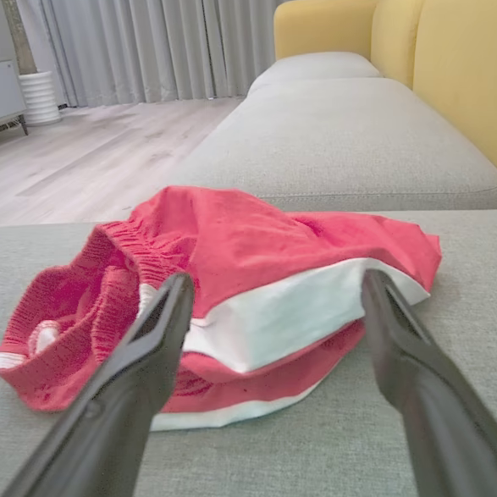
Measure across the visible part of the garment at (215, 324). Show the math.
Actual size ≈ 12.8 cm
Edges: (198, 425), (238, 190)
Size in pixels = √((238 − 198)² + (425 − 190)²) = 238 px
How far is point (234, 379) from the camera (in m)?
0.20
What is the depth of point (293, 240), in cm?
22.4
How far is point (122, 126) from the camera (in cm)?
281.6
